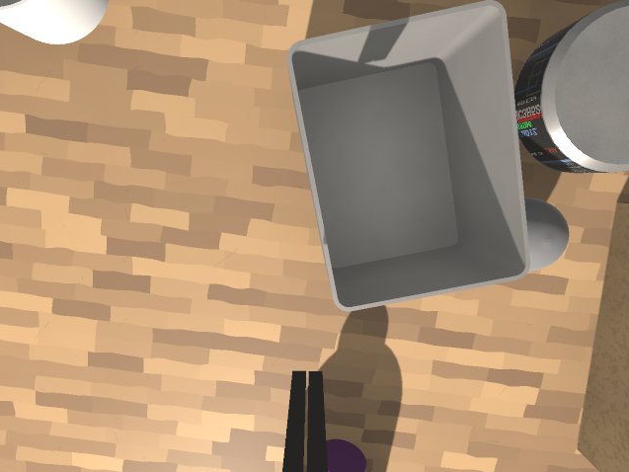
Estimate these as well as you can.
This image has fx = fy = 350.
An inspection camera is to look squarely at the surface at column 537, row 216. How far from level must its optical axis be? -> 52°
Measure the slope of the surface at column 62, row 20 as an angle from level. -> 89°
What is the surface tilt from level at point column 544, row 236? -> 8°
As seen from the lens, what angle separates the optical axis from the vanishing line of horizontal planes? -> 81°
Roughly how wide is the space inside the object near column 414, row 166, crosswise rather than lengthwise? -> 0.085m
